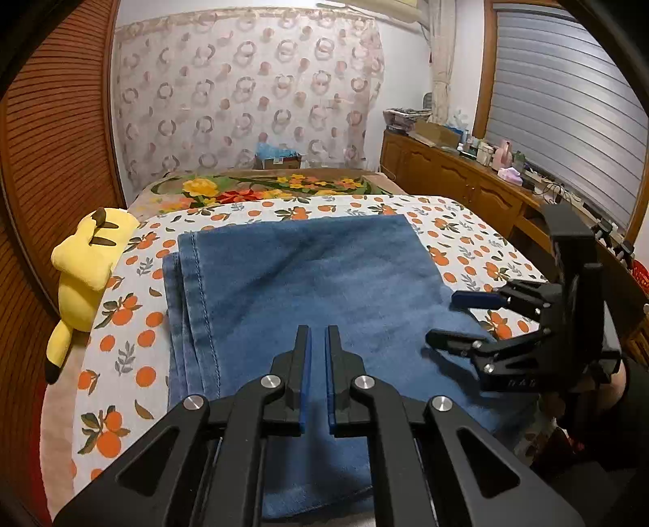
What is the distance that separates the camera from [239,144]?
5.750 feet

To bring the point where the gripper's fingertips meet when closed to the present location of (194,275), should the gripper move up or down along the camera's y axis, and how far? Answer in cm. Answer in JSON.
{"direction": "up", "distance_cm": 3.2}

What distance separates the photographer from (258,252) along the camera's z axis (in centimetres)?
19.5

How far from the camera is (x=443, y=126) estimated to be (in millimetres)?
1522

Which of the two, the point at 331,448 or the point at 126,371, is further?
the point at 126,371

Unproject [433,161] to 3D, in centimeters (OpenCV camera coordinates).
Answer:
(84.0, -80.8, 156.2)

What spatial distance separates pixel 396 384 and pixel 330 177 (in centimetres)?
136.4

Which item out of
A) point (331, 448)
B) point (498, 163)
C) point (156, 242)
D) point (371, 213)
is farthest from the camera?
point (498, 163)

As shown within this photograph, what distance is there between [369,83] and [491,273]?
2096 millimetres

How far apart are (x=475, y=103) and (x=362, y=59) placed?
0.997m

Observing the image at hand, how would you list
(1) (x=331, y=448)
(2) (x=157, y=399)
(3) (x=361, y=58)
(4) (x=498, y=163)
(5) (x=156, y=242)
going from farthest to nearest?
(3) (x=361, y=58)
(4) (x=498, y=163)
(5) (x=156, y=242)
(2) (x=157, y=399)
(1) (x=331, y=448)

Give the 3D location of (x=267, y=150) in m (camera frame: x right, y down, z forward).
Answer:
(-0.402, -0.962, 1.796)

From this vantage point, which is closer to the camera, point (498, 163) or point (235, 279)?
point (235, 279)

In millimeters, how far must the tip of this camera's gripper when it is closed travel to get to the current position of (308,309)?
62

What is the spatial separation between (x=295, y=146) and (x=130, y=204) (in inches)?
61.09

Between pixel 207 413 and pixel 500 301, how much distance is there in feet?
0.802

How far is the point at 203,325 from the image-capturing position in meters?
0.165

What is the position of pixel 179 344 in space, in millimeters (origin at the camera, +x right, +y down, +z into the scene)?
(-104, 54, 162)

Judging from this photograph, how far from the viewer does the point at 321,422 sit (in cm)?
13.5

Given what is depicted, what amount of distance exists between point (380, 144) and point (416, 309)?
7.549 ft

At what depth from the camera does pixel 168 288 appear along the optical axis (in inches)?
6.83

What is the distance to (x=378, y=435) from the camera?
54mm

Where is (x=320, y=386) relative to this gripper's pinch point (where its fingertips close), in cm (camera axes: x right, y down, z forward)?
(0.2, 4.1, 2.4)

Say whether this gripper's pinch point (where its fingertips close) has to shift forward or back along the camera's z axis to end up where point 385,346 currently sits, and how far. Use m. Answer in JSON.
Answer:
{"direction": "forward", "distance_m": 0.052}

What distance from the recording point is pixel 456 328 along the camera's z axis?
0.199 metres

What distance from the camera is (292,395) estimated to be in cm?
7.3

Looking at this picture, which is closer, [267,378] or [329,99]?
[267,378]
